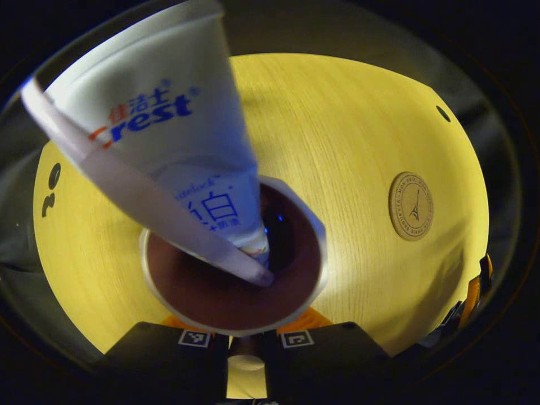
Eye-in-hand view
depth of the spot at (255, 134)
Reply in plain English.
Around 0.165m.
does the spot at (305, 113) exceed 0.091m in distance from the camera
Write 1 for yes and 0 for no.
1
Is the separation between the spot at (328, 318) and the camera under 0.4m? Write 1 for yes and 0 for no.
1
